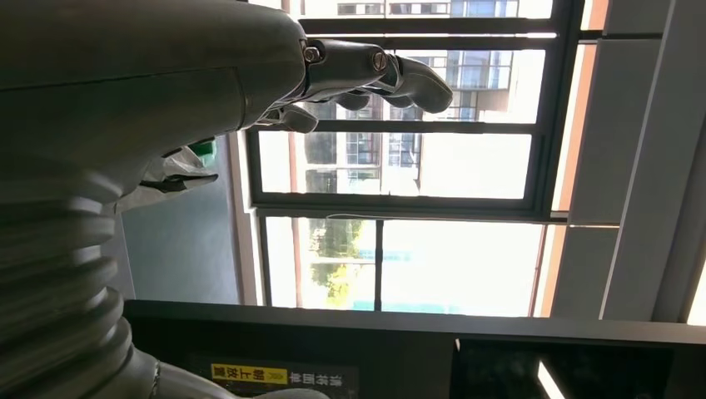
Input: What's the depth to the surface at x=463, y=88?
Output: In this image, the depth of the surface at x=463, y=88 is roughly 2.56 meters.
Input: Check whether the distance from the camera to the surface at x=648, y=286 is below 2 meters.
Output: Nope
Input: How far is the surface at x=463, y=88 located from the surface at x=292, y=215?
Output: The direct distance between the surface at x=463, y=88 and the surface at x=292, y=215 works out to 1.62 meters.
